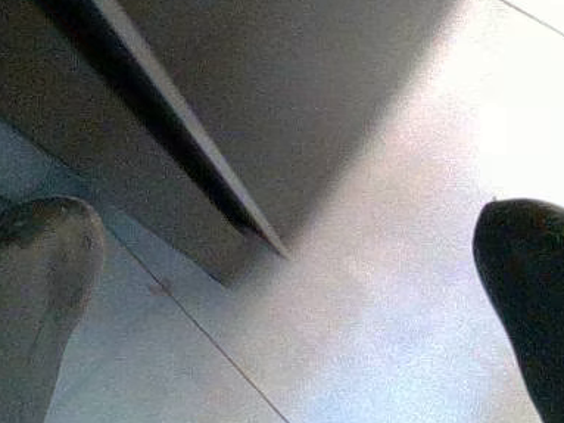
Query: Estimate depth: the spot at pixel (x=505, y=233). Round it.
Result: 9 cm.
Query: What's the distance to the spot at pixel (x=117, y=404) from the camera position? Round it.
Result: 73 cm.
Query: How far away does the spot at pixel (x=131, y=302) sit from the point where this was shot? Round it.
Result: 77 cm.
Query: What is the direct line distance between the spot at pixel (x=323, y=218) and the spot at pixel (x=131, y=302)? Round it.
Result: 27 cm.
